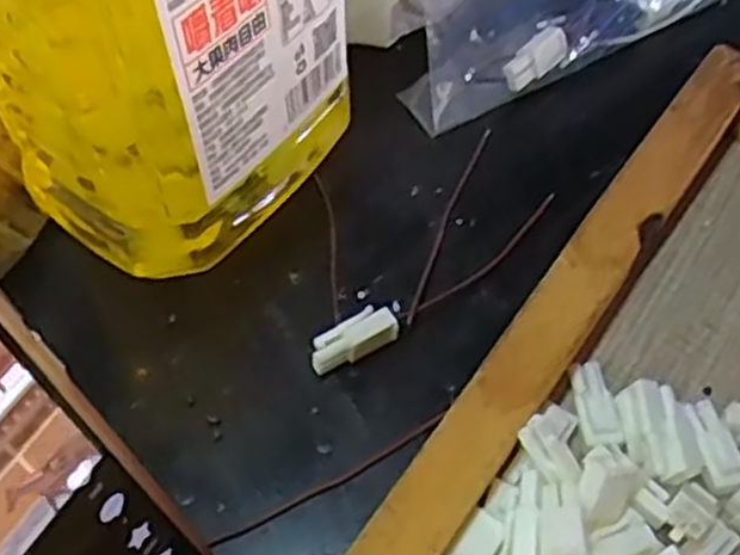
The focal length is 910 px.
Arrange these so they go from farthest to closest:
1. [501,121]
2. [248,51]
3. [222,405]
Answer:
1. [501,121]
2. [222,405]
3. [248,51]

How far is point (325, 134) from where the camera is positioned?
0.287 metres

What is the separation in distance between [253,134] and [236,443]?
84 mm

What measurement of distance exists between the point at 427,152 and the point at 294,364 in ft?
0.294

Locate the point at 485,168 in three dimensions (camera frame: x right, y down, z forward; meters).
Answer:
(0.038, -0.036, 0.302)

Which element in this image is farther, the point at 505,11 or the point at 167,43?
the point at 505,11

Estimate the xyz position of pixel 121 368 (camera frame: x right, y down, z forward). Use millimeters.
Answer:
(-71, 26, 261)

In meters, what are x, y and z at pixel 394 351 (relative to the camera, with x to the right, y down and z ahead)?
(0.007, 0.021, 0.264)

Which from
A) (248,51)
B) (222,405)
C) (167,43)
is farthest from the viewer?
(222,405)

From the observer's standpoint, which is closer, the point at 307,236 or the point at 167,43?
the point at 167,43

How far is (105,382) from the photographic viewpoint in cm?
25.9

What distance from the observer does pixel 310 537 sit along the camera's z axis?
0.771 ft

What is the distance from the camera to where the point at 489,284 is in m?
0.277

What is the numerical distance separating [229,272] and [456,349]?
0.236ft

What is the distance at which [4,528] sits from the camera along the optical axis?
0.514ft

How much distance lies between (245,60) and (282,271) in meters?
0.074

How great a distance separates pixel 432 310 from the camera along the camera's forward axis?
0.273 m

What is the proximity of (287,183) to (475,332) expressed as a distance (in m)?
0.074

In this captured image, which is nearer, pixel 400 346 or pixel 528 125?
pixel 400 346

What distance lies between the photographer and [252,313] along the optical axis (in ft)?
0.887

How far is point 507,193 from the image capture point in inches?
11.69

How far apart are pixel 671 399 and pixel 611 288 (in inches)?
1.35

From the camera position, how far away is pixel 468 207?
11.58 inches
